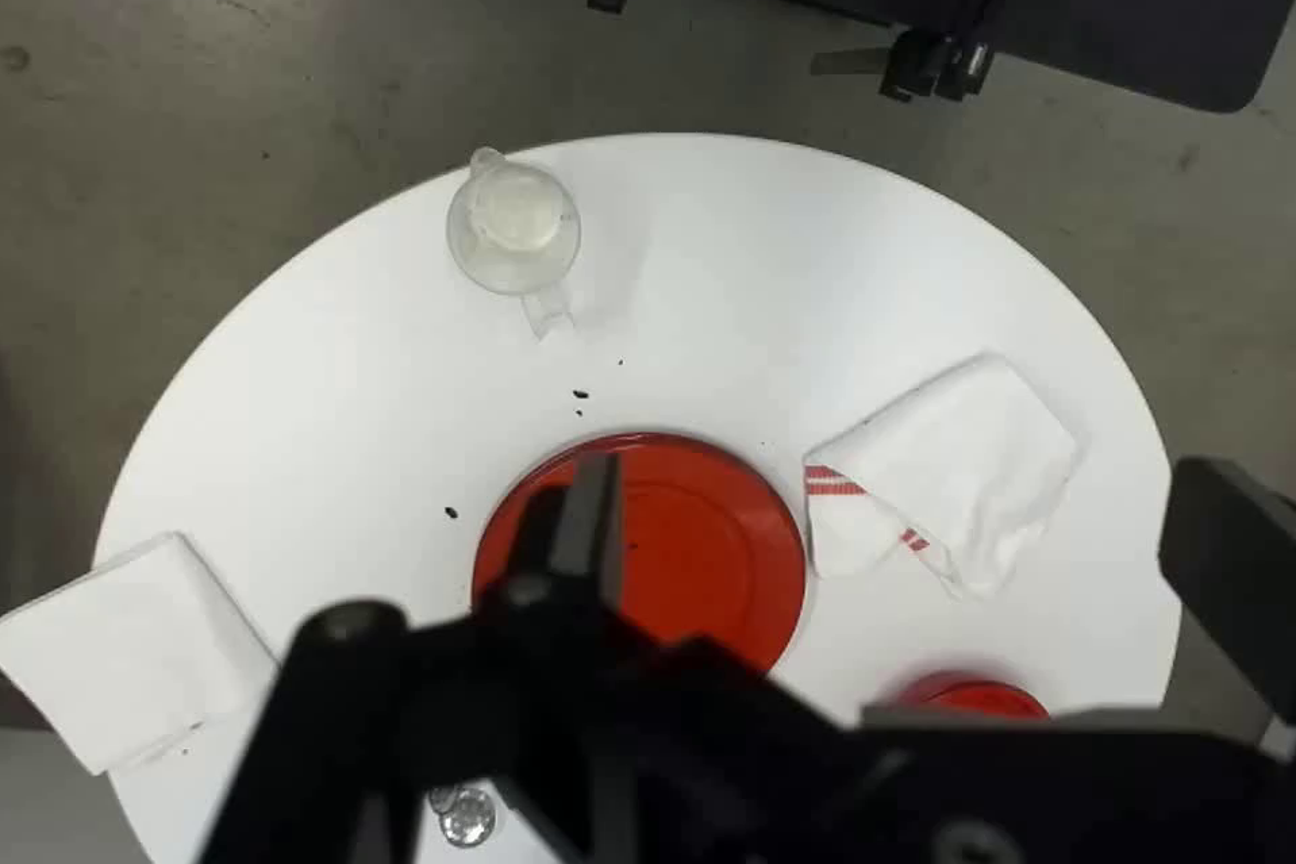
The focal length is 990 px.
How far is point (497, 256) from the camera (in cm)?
67.8
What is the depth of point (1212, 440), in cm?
163.9
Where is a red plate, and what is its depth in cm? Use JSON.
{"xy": [711, 534], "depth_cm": 76.8}
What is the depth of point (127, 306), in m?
1.431
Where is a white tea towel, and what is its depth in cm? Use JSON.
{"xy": [129, 652], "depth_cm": 75.8}
